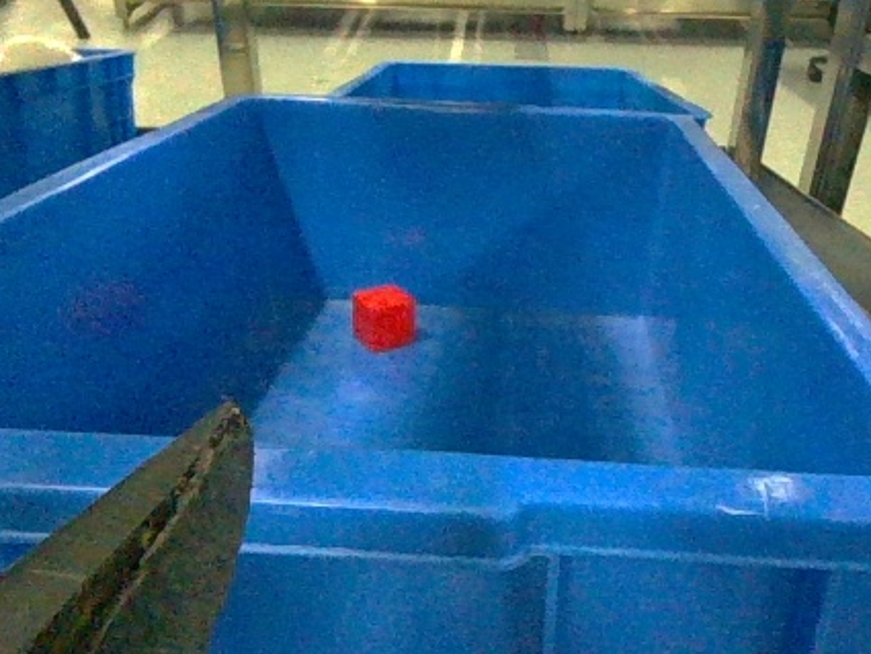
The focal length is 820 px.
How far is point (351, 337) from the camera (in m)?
0.622
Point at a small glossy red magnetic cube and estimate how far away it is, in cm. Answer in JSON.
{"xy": [384, 308], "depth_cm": 59.4}
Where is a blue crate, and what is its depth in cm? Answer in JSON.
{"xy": [589, 507], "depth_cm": 18.2}
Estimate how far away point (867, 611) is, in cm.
20.2
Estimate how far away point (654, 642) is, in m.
0.209
